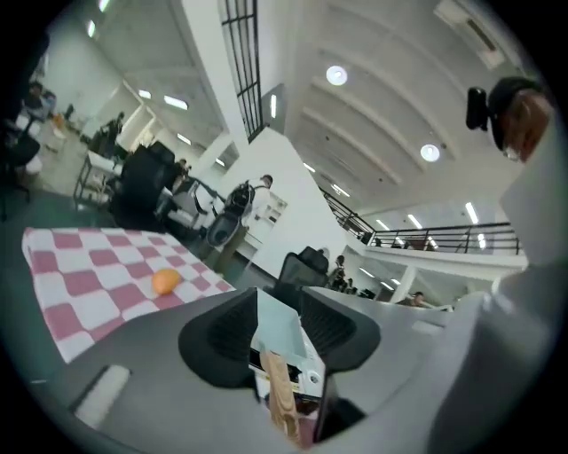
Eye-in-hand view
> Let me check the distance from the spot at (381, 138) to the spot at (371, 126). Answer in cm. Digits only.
62
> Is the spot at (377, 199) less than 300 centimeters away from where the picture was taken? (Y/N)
N
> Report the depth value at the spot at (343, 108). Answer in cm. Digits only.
388
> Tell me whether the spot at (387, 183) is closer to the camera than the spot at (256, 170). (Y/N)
N
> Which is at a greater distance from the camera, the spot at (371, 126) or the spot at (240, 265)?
spot at (371, 126)
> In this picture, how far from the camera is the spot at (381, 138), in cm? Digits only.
393
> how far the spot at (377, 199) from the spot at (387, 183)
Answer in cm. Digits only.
122
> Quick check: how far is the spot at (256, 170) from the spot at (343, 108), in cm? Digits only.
427
